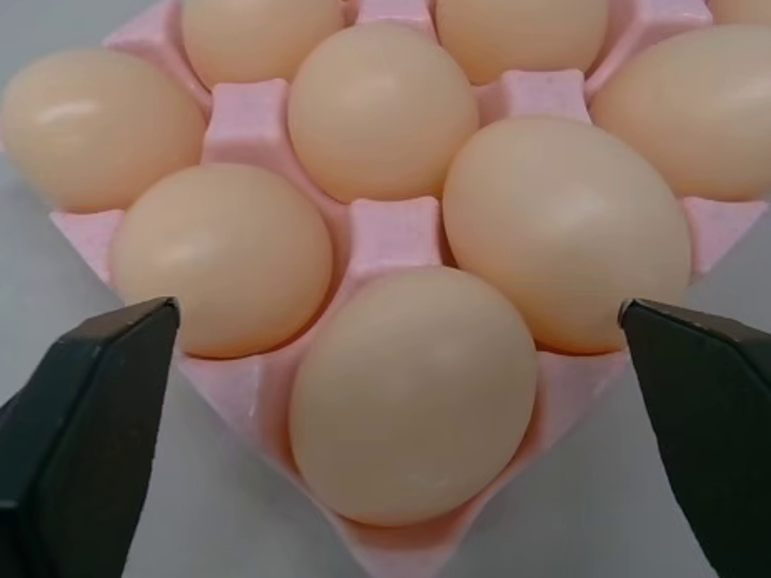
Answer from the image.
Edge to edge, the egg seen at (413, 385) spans 1.4 inches.
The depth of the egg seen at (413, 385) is 3.8 inches.
